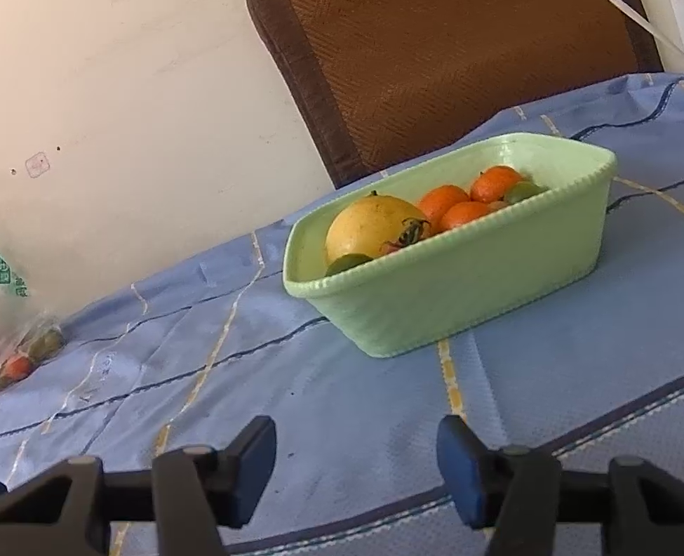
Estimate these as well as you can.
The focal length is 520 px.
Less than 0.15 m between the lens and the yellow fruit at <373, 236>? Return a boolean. false
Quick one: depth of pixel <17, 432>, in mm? about 376 mm
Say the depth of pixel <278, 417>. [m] about 0.247 m
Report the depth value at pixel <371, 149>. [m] about 0.523 m
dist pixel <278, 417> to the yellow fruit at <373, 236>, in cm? about 10.4 cm
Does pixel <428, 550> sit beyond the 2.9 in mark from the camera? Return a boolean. true
